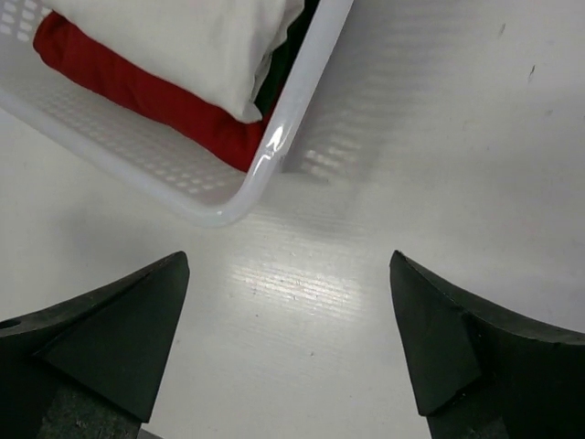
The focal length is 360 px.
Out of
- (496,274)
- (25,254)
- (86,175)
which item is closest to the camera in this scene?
(496,274)

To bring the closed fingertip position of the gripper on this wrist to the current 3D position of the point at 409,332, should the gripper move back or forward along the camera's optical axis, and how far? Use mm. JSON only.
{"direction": "back", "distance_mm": 27}

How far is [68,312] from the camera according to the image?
84mm

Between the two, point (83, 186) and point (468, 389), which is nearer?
point (468, 389)

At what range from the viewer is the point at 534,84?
9.30 inches

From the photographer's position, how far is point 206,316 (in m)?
0.35

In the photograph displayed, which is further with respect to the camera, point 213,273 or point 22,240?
point 22,240

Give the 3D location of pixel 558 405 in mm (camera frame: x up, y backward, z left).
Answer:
(-29, -56, -41)

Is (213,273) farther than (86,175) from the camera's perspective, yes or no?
No

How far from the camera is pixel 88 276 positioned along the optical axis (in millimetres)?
408

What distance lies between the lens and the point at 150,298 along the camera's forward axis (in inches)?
4.47

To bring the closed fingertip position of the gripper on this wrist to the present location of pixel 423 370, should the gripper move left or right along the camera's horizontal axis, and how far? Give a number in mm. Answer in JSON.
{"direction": "right", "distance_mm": 43}

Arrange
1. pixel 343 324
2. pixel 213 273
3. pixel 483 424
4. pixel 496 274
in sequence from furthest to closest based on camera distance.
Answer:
pixel 213 273 > pixel 343 324 > pixel 496 274 > pixel 483 424

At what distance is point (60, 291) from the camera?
42.7 centimetres

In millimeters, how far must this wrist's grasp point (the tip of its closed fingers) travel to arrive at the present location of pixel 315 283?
158

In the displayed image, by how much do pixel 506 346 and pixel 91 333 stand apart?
0.287 ft

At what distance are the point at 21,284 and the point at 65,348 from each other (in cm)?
49.6

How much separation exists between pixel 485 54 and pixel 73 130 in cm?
30.2

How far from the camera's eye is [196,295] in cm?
35.0

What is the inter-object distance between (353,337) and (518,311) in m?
0.12

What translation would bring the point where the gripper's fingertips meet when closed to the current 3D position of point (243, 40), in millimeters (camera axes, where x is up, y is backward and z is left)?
(120, -57, 27)

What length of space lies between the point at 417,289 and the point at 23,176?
1.689 feet

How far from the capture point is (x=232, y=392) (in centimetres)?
33.8

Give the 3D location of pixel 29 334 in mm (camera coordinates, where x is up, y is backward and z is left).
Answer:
(-22, -67, 51)

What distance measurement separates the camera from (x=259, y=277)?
32.2cm

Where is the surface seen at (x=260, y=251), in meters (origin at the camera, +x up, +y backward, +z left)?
(-0.030, -0.320, 0.035)

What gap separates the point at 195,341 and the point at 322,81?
269mm
